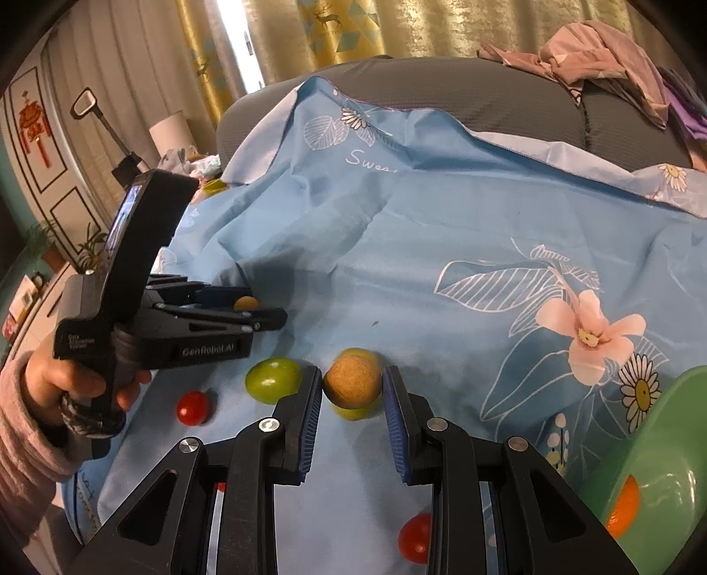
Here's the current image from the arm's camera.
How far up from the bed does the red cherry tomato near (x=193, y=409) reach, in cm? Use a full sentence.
The red cherry tomato near (x=193, y=409) stands 2.1 centimeters high.

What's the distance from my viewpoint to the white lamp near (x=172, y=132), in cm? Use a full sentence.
From the viewpoint of this photo, the white lamp near (x=172, y=132) is 73.0 centimeters away.

